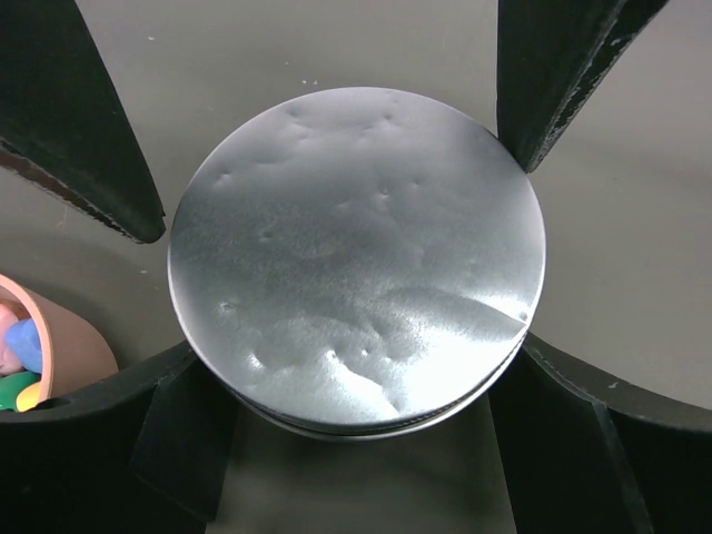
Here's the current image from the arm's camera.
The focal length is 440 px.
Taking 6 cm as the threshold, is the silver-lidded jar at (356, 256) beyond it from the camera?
yes

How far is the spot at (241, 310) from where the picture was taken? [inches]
3.4 in

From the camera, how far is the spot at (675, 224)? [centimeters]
16.5 cm

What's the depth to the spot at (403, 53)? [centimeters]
20.3 cm

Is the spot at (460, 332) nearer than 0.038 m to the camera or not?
no

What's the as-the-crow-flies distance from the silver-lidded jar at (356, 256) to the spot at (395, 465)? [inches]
3.2 in

